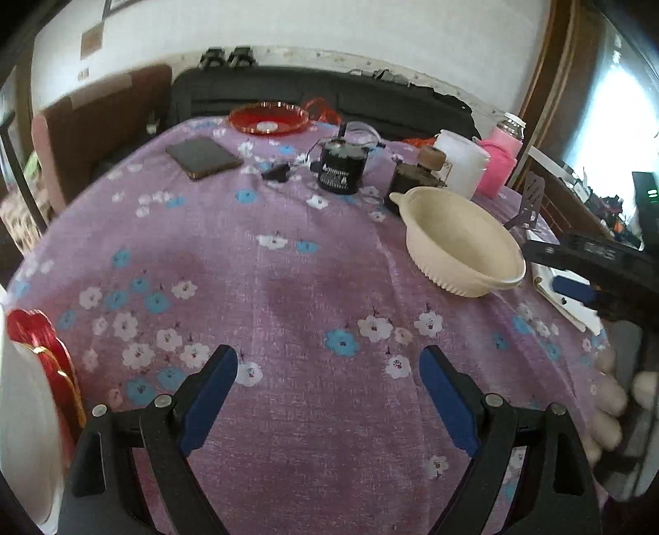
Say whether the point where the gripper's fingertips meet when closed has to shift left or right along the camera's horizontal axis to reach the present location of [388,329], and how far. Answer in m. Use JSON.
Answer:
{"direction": "right", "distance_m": 0.047}

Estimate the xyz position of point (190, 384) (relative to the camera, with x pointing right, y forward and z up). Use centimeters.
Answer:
(-5.1, 7.8, -4.0)

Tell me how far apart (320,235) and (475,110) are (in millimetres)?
1735

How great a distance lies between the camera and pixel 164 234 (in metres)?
0.213

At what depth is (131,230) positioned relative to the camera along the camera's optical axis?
0.674ft

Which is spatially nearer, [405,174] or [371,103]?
[405,174]

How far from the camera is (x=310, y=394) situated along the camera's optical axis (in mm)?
150

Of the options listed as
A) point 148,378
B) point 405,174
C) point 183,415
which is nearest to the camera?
point 183,415

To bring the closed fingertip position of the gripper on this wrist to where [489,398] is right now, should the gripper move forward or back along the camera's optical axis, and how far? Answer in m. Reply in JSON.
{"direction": "back", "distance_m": 0.062}

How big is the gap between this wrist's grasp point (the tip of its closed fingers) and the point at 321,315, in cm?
6.0

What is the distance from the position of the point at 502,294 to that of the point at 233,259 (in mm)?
289

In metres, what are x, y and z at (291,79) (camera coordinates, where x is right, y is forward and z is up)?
(-0.196, 1.015, 1.035)

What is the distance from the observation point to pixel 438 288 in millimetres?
229

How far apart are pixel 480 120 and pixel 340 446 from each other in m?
1.912

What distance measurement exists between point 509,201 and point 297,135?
0.483 metres

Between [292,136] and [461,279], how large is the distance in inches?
14.96

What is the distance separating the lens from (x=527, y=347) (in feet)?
0.661

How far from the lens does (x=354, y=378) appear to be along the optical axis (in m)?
0.162

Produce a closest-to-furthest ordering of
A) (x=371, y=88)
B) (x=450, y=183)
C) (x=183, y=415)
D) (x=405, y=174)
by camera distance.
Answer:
(x=183, y=415) < (x=405, y=174) < (x=450, y=183) < (x=371, y=88)

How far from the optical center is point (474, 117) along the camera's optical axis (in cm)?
123.9

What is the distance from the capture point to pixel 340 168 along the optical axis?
28.9cm

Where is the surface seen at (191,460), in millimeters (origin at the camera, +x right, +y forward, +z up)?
(-81, 104, -108)

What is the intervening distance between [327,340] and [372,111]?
4.384ft

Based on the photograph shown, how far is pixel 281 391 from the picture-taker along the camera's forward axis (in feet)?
0.483

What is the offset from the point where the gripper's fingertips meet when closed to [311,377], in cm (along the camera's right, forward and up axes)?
(-1.1, 2.7, -3.1)

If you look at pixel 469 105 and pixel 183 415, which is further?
pixel 469 105

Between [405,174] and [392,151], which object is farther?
[392,151]
